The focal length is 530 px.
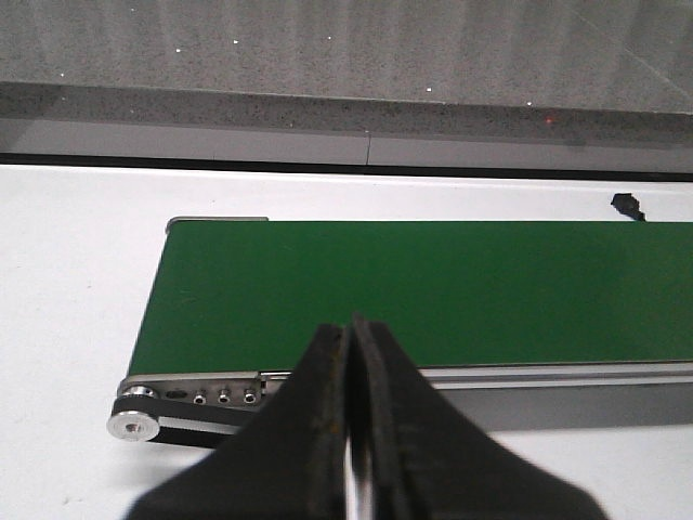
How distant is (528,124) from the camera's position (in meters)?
0.597

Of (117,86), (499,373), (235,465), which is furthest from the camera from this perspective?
(117,86)

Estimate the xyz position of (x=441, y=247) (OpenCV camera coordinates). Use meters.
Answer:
(0.074, 0.009, 0.421)

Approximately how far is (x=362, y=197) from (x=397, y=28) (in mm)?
313

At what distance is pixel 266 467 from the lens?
63mm

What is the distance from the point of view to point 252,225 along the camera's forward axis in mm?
426

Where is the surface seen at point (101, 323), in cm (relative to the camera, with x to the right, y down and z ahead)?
(-19.5, 6.9, 42.4)

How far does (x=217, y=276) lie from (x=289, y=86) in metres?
0.279

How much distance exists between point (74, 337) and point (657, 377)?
418 millimetres

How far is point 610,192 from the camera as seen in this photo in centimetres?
63.5

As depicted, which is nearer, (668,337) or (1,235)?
(668,337)

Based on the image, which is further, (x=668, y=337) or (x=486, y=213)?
(x=486, y=213)

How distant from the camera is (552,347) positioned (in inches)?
13.72

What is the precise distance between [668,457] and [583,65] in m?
0.503

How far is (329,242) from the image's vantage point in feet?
1.368

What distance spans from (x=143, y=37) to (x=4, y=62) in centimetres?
15.7

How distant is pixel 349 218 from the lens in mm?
560

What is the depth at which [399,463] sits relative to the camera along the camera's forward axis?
0.065 meters

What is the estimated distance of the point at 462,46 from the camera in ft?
2.377

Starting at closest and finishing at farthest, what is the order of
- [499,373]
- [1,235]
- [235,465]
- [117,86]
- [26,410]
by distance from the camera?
[235,465] → [499,373] → [26,410] → [1,235] → [117,86]

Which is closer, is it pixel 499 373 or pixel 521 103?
pixel 499 373

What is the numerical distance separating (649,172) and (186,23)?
62.5 cm

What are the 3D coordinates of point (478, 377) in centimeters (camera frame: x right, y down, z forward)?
(8.2, 8.9, 33.4)
